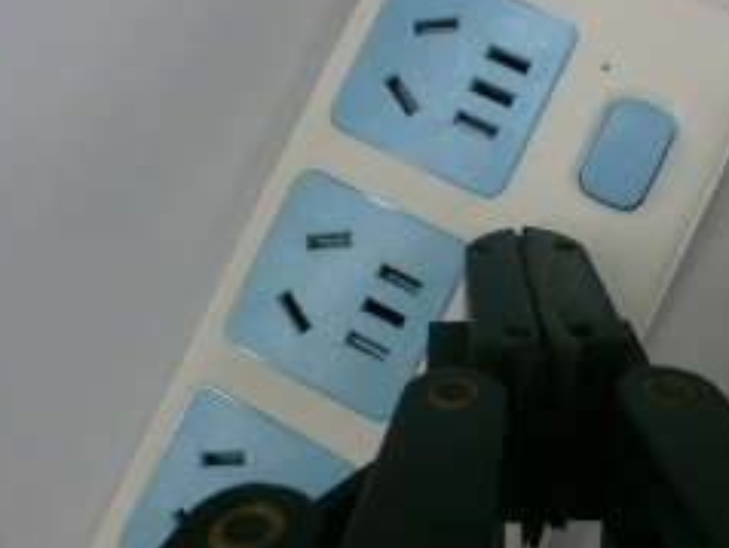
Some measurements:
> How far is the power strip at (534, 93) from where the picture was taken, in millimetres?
116 mm
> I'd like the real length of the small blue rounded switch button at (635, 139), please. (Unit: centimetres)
1.8 cm
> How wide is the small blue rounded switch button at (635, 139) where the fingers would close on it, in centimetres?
1.1 cm
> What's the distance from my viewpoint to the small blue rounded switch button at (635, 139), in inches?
4.4 in
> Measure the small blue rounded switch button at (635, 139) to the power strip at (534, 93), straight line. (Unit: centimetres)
1.9 cm
